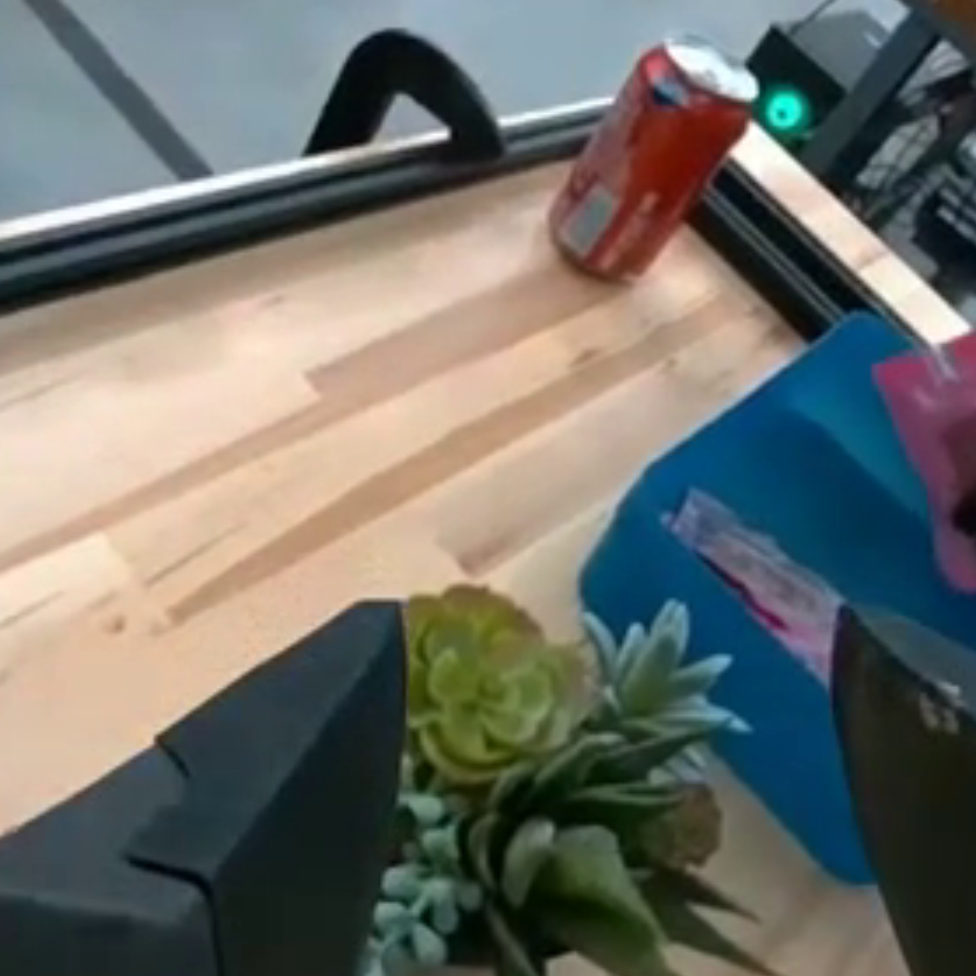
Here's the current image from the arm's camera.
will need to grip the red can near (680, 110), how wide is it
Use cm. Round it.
6 centimetres
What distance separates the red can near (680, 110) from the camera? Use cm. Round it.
55 centimetres
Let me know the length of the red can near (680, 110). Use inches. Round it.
5 inches
